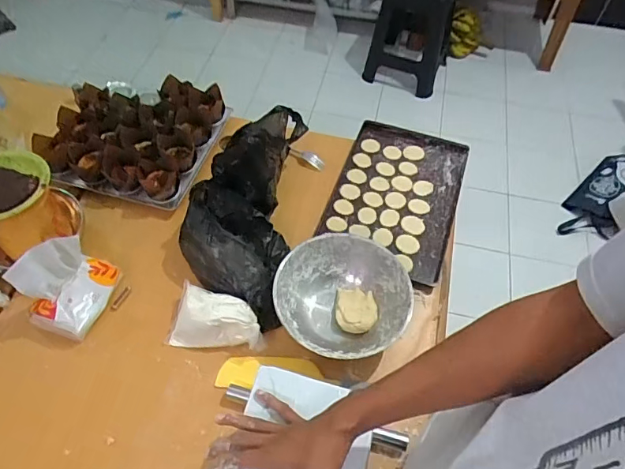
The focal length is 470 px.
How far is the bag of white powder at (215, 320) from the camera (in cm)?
76.2
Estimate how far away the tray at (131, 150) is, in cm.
96.1
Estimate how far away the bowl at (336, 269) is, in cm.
77.3
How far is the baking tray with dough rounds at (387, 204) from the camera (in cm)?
95.5
